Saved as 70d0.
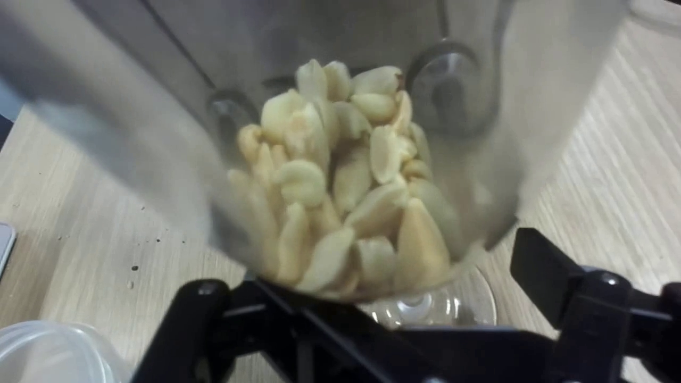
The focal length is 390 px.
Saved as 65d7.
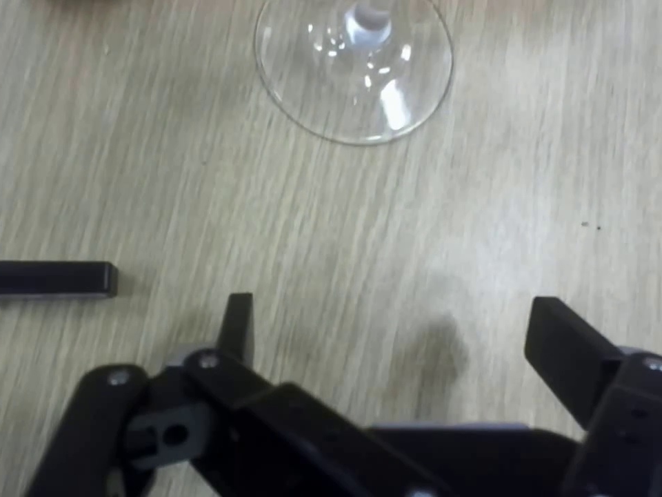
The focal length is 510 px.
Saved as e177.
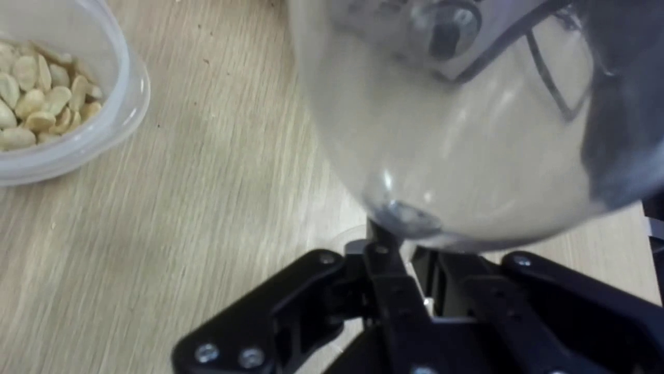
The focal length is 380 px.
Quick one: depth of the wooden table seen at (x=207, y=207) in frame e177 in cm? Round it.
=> 21
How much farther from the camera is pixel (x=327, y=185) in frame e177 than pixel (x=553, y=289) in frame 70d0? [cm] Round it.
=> 11
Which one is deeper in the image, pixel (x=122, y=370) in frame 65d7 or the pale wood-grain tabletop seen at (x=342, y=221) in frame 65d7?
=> pale wood-grain tabletop seen at (x=342, y=221) in frame 65d7
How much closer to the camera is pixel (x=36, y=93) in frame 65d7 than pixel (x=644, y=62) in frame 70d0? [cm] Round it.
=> 7
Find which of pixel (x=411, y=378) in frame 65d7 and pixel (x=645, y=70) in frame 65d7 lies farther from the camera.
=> pixel (x=645, y=70) in frame 65d7
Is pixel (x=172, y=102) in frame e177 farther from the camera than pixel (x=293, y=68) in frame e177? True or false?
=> false
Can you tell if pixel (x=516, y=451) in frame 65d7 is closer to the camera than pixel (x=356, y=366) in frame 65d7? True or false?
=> true
